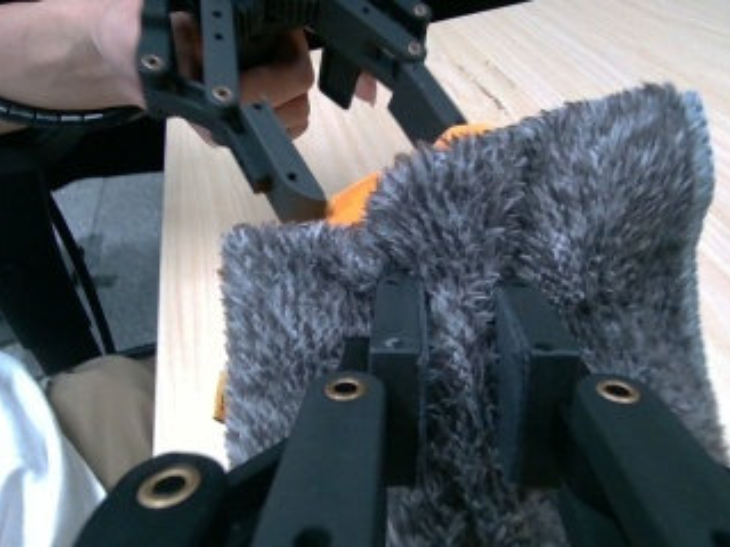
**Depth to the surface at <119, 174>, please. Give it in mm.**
1443 millimetres

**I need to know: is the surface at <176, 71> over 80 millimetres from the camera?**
Yes

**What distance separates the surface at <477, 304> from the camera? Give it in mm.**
90 millimetres

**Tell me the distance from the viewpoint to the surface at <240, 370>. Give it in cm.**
9.3 centimetres

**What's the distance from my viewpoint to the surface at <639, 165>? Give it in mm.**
90 millimetres

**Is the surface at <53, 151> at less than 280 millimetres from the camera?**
No

